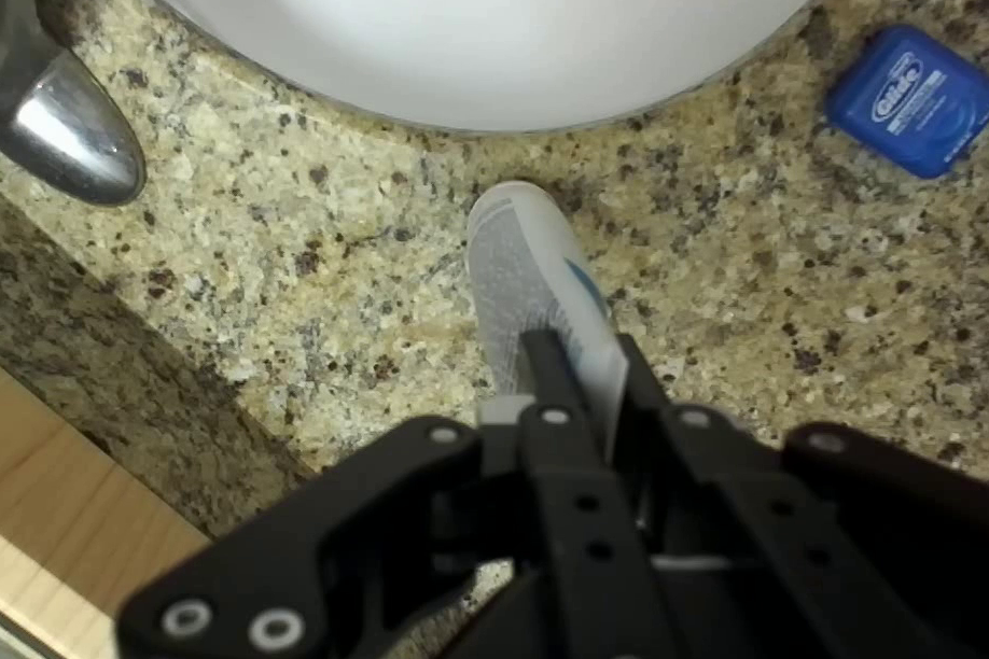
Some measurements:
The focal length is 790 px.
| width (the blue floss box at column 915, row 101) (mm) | 49 |
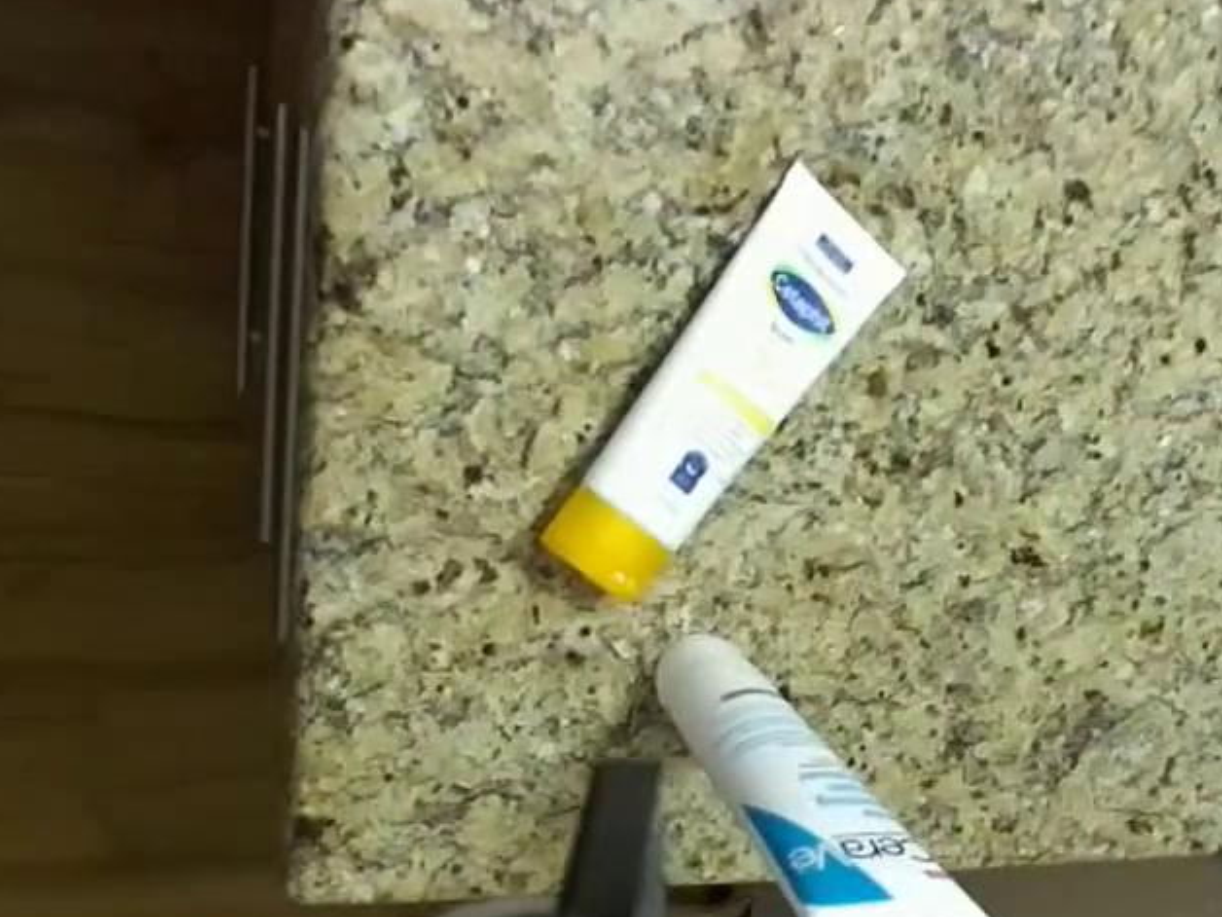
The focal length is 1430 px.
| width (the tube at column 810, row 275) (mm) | 48 |
